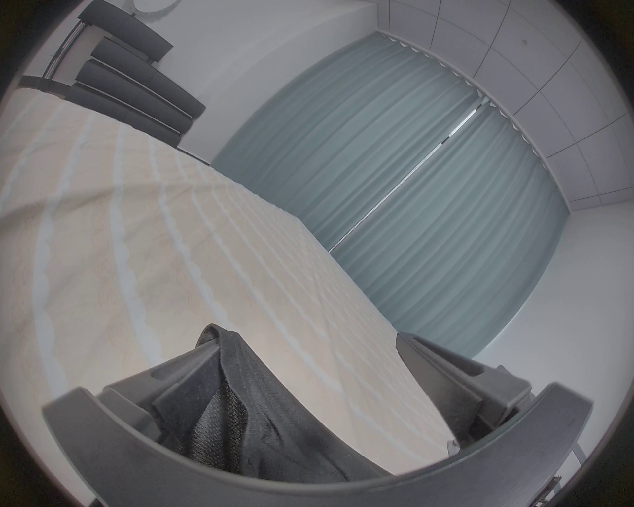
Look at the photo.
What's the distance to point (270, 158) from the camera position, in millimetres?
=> Approximately 1542 mm.
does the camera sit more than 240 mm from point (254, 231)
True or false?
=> True.
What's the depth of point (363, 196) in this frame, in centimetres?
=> Approximately 131.4 cm.
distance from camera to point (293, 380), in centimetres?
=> Approximately 16.8 cm.
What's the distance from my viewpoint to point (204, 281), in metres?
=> Approximately 0.176 m.
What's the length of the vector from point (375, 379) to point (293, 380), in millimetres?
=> Approximately 230 mm.
